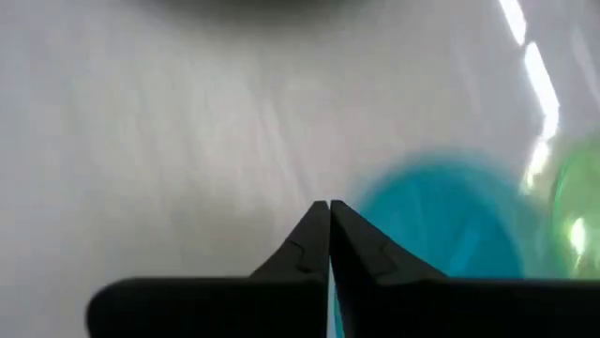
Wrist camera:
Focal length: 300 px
1. How much distance separates the camera from the surface at (364, 268)? Answer in a sentence.
The surface at (364, 268) is at a depth of 67 mm.
2. Please report the distance between the lens and the surface at (373, 281). Answer in a sentence.
From where the picture was taken, the surface at (373, 281) is about 62 mm away.
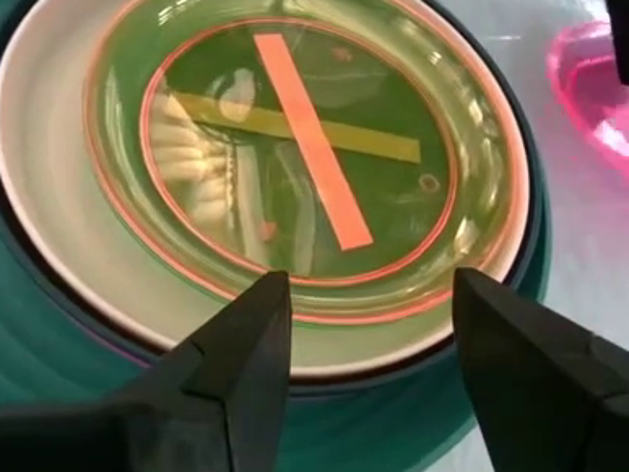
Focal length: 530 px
3. How much distance separates the camera from the surface at (160, 249)? Answer in a sentence.
The surface at (160, 249) is at a depth of 158 mm.
4. Please report the distance between the lens and the surface at (33, 91). Answer in a sentence.
From where the picture was taken, the surface at (33, 91) is about 165 mm away.
